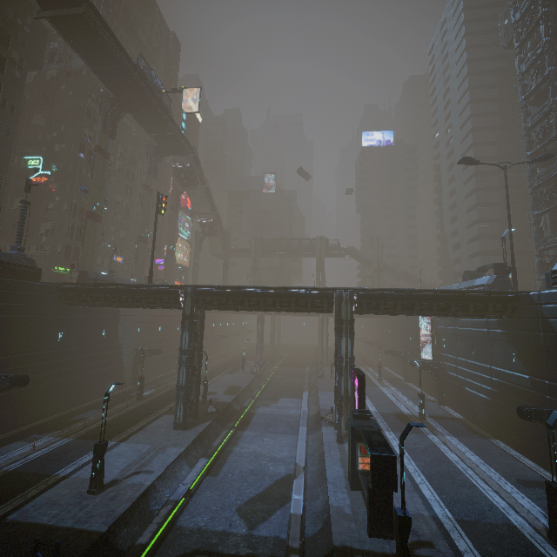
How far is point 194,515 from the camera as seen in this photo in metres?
15.0

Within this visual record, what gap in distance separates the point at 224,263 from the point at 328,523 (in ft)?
188

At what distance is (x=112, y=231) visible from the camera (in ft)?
161

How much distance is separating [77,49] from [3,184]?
17.3 m

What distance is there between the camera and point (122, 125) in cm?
5084

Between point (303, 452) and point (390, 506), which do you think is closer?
point (390, 506)

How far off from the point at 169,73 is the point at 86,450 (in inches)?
2986

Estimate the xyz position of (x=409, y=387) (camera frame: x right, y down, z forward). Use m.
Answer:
(19.22, 16.03, 40.88)

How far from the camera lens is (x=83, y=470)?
17000 mm

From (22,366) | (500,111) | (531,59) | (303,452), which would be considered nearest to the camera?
(303,452)

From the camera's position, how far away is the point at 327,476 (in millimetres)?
17172

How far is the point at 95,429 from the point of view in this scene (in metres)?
23.0

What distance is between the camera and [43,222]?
38594mm

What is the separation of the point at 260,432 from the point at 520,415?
64.3 feet

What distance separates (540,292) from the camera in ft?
63.0

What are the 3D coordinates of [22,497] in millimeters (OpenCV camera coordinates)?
(-13244, 11310, 14391)

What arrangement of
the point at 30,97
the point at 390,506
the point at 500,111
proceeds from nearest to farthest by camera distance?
1. the point at 390,506
2. the point at 30,97
3. the point at 500,111

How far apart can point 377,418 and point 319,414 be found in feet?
18.6

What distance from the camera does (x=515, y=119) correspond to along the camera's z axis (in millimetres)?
52469

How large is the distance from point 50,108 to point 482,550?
218 ft

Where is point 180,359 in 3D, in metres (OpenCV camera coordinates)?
(-8.49, 7.05, 24.14)

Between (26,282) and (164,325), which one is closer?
(26,282)

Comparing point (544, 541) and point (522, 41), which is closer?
point (544, 541)
